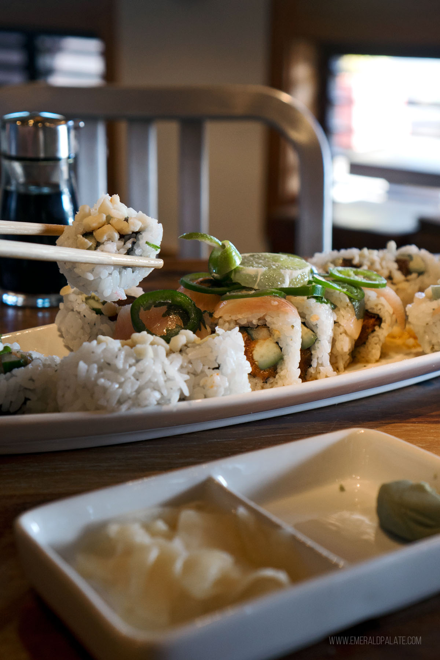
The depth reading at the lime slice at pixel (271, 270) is 47.3 cm.
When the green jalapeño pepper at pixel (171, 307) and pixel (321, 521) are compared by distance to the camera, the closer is pixel (321, 521).
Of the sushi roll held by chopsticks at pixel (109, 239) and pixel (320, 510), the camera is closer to pixel (320, 510).
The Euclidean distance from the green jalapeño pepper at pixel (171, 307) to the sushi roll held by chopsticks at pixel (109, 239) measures 4.0 cm.
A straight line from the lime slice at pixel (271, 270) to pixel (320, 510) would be 14.7 cm long.
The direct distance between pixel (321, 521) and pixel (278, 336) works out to 12.1 cm.
